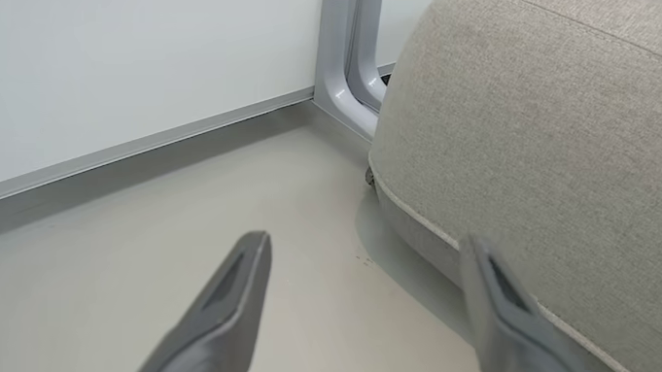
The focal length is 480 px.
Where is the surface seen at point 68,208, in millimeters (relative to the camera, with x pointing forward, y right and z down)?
(486, -260, 23)

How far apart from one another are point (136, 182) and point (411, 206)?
0.302 meters

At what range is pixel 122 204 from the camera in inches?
19.94

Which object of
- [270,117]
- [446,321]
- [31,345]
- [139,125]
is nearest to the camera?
[31,345]

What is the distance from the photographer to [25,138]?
0.492 m

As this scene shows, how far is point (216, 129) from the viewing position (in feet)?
2.157

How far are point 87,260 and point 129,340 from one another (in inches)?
3.94

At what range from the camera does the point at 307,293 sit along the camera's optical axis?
1.493 feet

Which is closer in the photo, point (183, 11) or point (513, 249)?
point (513, 249)

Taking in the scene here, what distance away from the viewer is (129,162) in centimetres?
56.4

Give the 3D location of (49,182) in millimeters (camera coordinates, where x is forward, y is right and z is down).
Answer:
(510, -291, -3)

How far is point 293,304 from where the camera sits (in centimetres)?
44.0

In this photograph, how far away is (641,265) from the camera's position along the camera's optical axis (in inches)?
12.61

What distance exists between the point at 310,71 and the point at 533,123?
1.302ft

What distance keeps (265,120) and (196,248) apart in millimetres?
275

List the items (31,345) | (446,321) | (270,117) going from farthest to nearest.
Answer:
1. (270,117)
2. (446,321)
3. (31,345)

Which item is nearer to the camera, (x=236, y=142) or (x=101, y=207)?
(x=101, y=207)

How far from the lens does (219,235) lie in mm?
496

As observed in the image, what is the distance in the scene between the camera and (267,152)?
640 mm

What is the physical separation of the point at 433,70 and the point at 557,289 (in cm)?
20.7

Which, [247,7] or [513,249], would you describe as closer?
[513,249]

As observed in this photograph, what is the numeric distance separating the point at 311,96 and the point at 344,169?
14.4 cm

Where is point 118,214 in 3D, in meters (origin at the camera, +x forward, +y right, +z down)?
(0.493, -0.214, 0.029)
